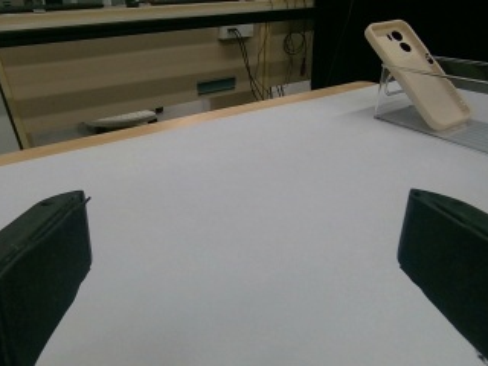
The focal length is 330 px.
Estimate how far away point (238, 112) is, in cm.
57.9
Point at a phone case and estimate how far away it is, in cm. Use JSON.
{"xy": [398, 48], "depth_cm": 45.5}
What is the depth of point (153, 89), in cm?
148.8
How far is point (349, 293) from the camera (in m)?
0.201
